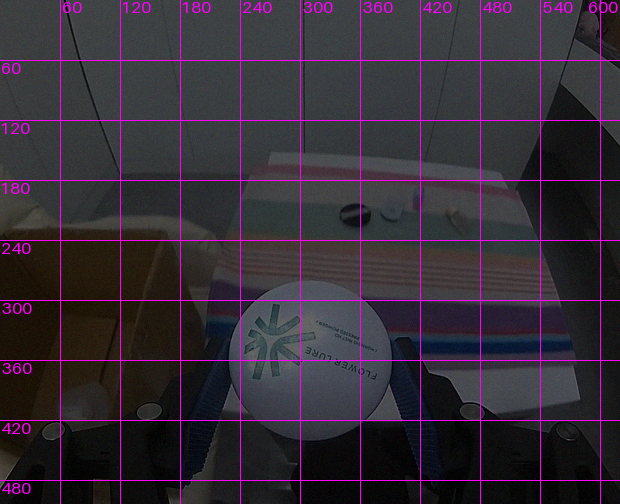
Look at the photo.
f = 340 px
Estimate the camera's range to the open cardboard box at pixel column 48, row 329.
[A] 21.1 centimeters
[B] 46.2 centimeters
B

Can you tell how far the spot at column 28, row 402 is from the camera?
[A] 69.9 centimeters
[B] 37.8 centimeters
B

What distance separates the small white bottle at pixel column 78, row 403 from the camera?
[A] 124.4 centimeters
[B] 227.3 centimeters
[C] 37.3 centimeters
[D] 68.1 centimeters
C

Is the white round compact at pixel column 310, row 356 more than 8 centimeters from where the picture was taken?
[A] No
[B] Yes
B

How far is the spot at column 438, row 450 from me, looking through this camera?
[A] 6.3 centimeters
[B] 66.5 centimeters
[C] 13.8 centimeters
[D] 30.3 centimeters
A

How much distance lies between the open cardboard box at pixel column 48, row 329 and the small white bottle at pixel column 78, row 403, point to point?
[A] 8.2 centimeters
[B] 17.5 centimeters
B

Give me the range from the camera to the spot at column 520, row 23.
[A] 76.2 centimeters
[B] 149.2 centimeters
A

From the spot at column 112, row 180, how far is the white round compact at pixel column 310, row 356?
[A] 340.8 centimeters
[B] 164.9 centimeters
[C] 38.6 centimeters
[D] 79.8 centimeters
B

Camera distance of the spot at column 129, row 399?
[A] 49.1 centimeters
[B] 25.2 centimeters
B

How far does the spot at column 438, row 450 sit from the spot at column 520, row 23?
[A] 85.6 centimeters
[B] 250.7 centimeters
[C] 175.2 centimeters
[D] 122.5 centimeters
D

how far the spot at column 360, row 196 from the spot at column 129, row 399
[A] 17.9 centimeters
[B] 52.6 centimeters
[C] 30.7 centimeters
B

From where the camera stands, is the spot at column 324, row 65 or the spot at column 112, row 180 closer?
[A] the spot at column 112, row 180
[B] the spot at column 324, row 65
B

